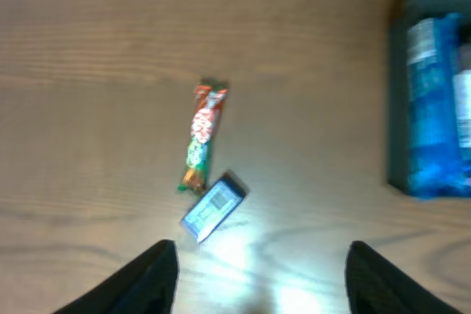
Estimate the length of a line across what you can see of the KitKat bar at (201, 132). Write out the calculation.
Real size ≈ 14.4 cm
Edges: (189, 189), (213, 79)
Size in the image = √((213 − 189)² + (189 − 79)²) = 113 px
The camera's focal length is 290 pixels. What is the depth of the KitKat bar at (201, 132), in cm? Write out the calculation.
Depth = focal length × real size ÷ size in the image = 290 × 14.4 ÷ 113 = 37.0 cm
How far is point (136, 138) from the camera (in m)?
0.396
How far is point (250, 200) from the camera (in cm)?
37.6
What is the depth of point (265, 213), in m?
0.374
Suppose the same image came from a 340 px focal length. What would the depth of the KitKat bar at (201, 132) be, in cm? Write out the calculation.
Depth = focal length × real size ÷ size in the image = 340 × 14.4 ÷ 113 = 43.3 cm
